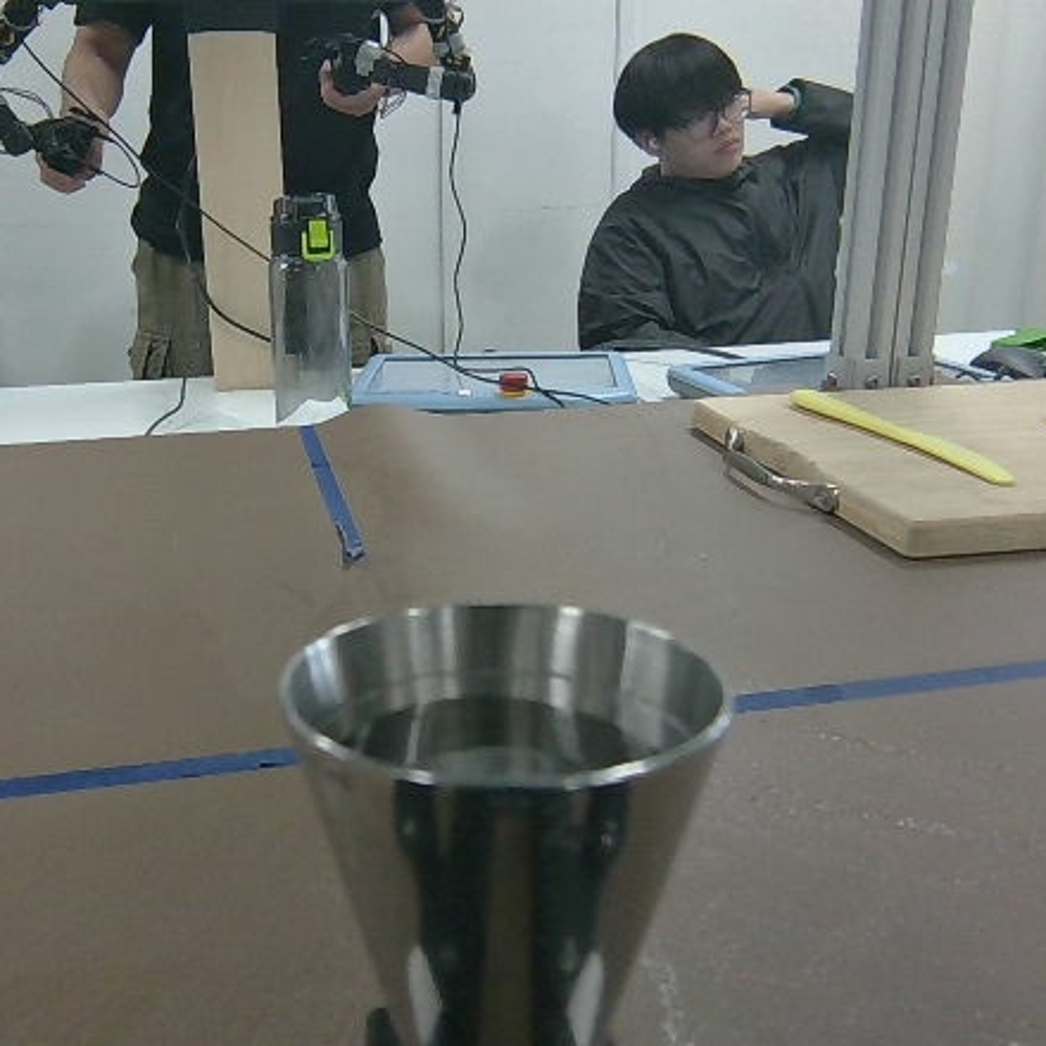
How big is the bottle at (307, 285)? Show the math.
Real size ≈ 17.3 cm
Edges: (304, 196), (312, 400)
Size in the image = √((312 − 304)² + (400 − 196)²) = 204 px
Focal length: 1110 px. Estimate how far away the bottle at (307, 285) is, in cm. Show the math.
Distance from the camera = focal length × real size / size in the image = 1110 × 17.3 / 204 = 94.1 cm
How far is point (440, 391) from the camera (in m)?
1.153
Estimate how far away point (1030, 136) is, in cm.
251.6
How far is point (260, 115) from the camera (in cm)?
123.7
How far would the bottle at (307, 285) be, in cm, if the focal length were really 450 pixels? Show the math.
Distance from the camera = focal length × real size / size in the image = 450 × 17.3 / 204 = 38.2 cm
